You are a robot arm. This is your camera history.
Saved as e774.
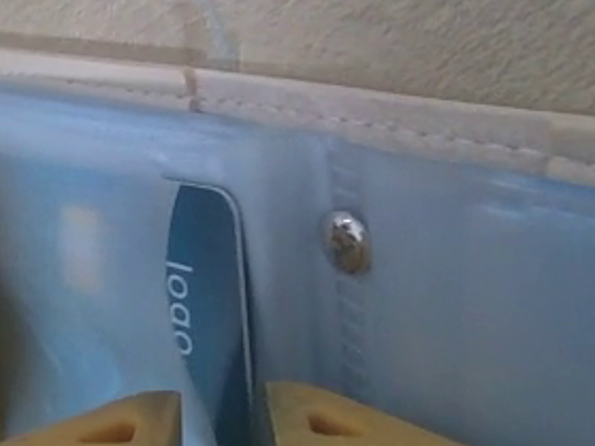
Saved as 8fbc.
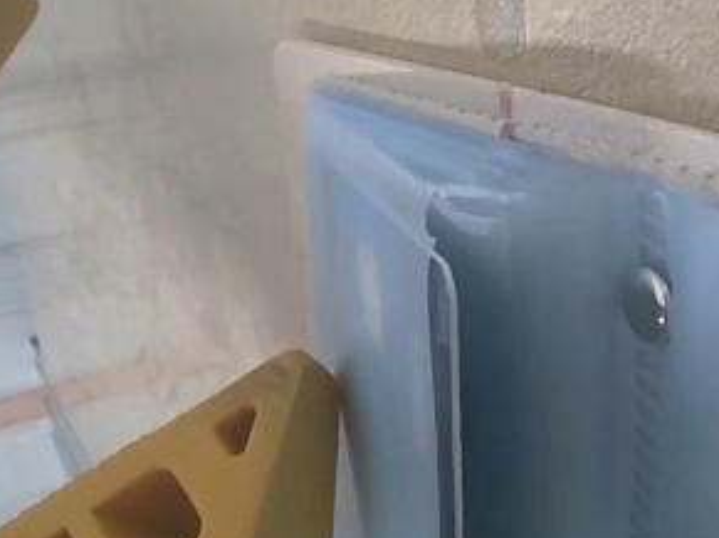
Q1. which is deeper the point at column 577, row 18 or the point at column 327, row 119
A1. point at column 327, row 119

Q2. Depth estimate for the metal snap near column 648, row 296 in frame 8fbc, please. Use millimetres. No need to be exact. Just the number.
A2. 86

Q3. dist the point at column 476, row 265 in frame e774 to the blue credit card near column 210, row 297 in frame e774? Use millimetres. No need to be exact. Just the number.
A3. 34

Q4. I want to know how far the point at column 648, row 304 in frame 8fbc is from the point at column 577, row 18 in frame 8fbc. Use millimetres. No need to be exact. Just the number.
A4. 27

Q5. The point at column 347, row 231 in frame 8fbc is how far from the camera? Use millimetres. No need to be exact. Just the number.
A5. 127

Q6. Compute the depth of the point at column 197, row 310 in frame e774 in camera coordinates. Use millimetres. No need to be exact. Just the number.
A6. 103

